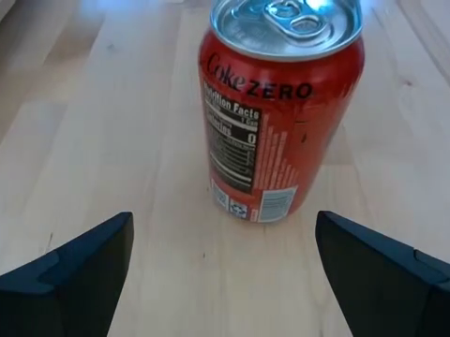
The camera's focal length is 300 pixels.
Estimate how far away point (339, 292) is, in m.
0.089
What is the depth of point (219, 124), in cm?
13.0
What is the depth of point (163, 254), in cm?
19.0
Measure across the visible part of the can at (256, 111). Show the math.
Actual size ≈ 5.7 cm
Edge pixels: (203, 111), (344, 111)
Apparent size = 344 − 203 = 141 px
